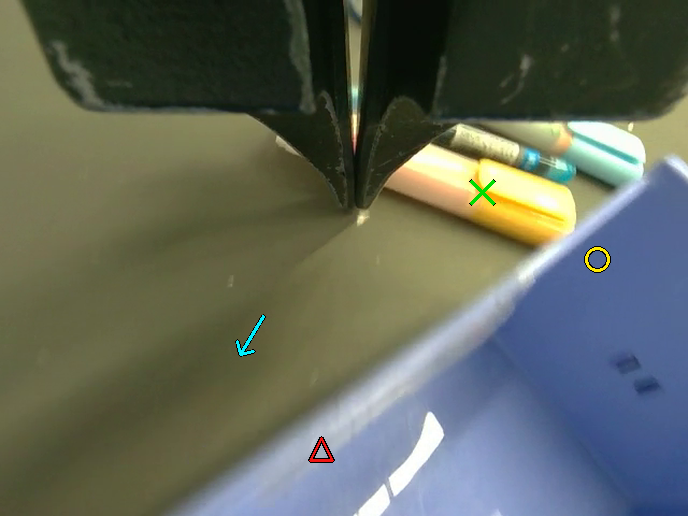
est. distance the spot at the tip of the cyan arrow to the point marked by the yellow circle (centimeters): 9.1
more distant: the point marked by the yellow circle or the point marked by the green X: point marked by the green X
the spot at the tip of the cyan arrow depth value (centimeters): 11.4
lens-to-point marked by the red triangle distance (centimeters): 10.5
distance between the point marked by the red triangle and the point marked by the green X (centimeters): 10.2
